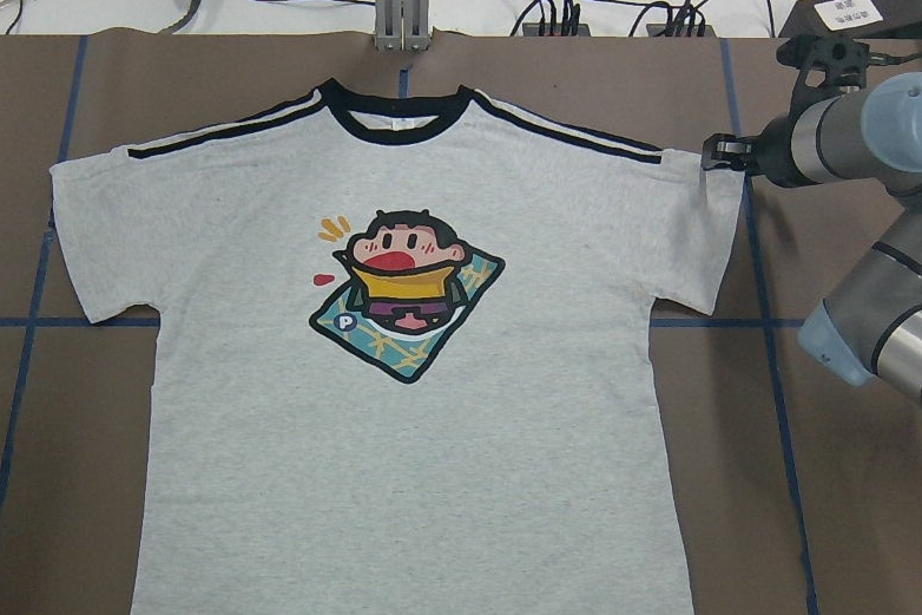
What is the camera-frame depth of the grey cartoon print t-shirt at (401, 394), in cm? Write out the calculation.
Actual size ~ 52.9 cm
Edges: (147, 401), (655, 388)
Size in pixels = sqrt((655 - 147)**2 + (401 - 388)**2) = 508 px
Focal length ~ 820 px
Depth = focal length * actual size / size in pixels = 820 * 52.9 / 508 = 85.4 cm
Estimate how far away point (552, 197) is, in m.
0.95
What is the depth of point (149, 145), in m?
0.97
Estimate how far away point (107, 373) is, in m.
0.87
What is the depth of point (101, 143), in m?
0.97
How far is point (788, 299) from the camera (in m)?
0.91
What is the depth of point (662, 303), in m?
0.91
